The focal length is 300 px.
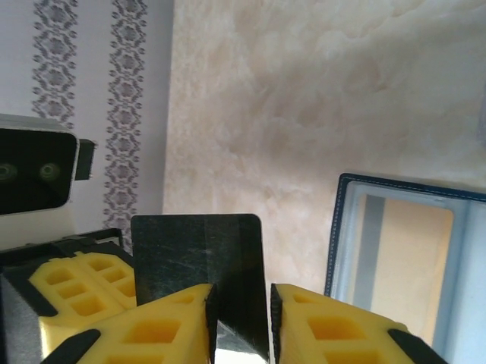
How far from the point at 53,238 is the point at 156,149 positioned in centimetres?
54.9

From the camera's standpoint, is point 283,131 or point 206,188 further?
point 206,188

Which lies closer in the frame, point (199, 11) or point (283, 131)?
point (283, 131)

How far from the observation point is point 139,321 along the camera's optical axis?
0.229 ft

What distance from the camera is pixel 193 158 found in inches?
18.61

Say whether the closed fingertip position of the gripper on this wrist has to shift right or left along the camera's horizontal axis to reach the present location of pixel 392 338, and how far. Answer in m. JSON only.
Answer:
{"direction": "right", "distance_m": 0.030}

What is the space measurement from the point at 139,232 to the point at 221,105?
31.2 centimetres

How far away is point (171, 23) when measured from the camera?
2.221 feet

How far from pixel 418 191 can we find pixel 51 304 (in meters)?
0.180

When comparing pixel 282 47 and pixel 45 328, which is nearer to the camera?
pixel 45 328

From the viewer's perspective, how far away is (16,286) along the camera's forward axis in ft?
0.372

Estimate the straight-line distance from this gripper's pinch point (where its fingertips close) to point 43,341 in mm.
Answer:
72

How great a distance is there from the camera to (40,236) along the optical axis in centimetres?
15.9

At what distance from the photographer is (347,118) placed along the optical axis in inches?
8.44

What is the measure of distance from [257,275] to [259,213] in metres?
0.218

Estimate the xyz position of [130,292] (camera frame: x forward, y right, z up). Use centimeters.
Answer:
(12.8, -4.8, -4.7)

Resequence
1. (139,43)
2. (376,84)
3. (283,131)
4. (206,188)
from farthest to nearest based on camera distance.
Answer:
(139,43) > (206,188) > (283,131) > (376,84)

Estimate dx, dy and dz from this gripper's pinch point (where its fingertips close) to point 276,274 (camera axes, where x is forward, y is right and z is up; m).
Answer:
(0.189, 0.031, -0.049)

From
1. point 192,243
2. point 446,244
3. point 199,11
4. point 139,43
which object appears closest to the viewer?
point 192,243

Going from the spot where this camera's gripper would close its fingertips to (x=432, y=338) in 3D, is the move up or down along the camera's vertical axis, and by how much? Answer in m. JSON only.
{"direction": "down", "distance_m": 0.042}

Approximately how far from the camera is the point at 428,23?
16.6cm

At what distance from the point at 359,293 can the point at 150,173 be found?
590 mm

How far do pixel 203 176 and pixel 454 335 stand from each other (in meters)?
0.350

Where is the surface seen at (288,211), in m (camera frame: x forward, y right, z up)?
(0.269, 0.041, -0.023)

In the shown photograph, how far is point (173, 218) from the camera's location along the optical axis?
10.2 cm

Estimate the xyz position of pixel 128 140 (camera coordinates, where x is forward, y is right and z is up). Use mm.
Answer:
(662, -254, 99)

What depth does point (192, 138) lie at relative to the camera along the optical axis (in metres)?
0.482
